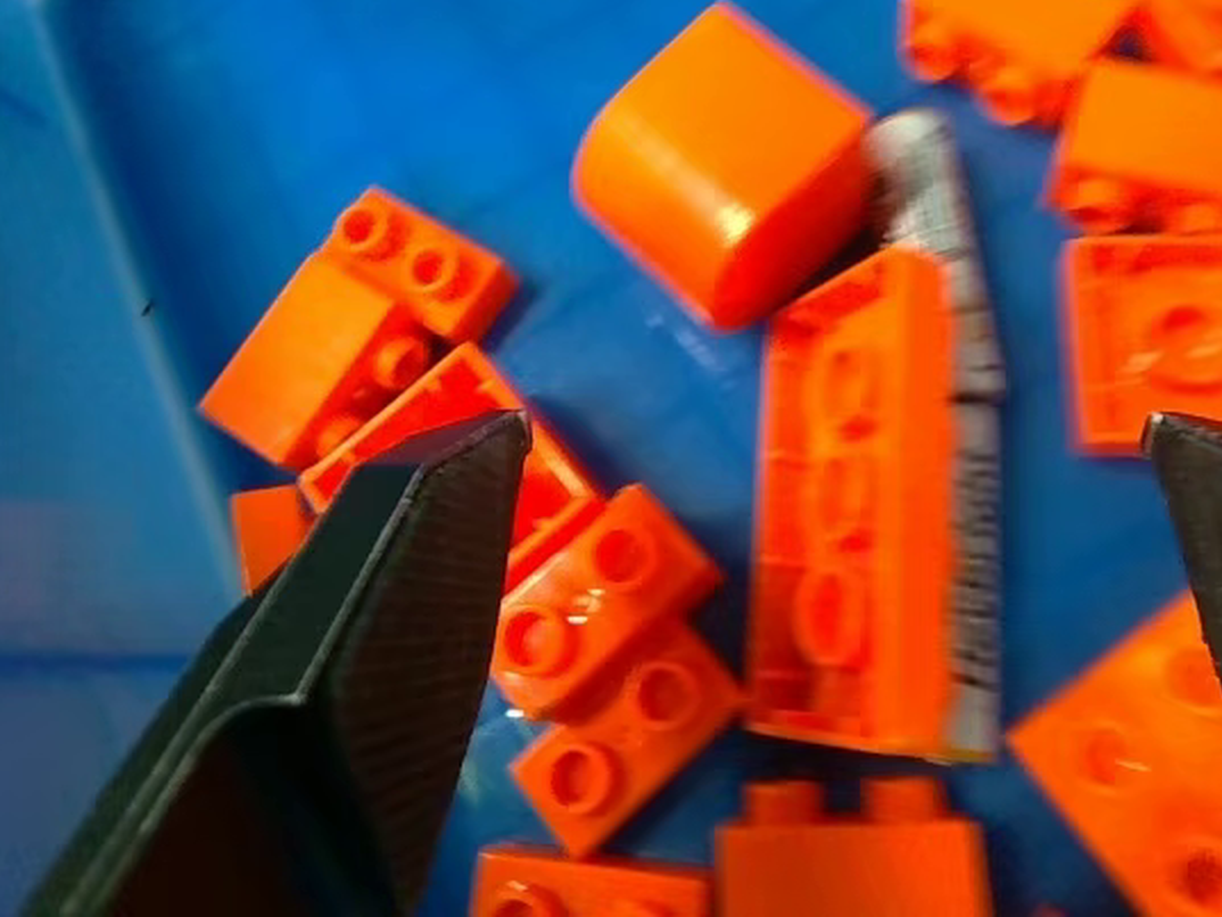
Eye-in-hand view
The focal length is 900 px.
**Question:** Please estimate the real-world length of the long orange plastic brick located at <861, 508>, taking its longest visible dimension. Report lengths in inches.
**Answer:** Looks like 2.6 inches.

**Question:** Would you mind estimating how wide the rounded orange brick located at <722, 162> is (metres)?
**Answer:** About 0.040 metres, judging by the image.

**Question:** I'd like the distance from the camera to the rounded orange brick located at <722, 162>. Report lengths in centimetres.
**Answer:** Somewhere near 12.8 centimetres.

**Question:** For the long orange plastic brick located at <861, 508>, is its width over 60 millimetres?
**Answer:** no

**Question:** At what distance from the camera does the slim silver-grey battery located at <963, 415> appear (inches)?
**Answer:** Estimated at 4.9 inches.

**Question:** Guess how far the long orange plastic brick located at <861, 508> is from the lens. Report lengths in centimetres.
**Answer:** 11.9 centimetres, roughly.

